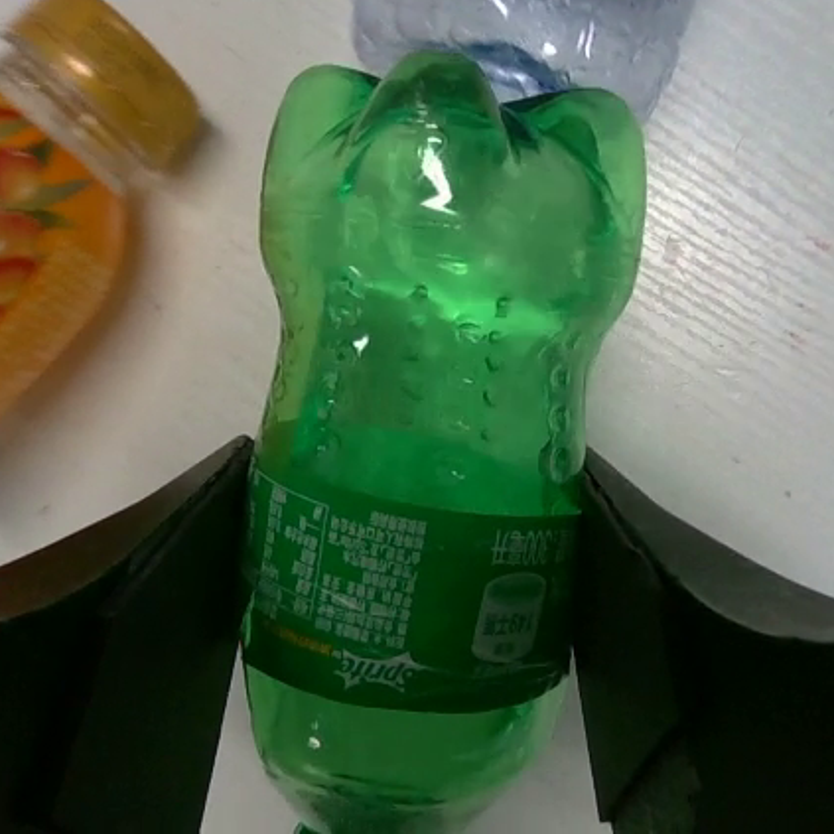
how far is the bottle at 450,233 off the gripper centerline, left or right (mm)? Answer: 7 mm right
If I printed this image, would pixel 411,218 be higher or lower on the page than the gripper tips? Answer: higher
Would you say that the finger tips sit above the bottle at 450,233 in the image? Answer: no
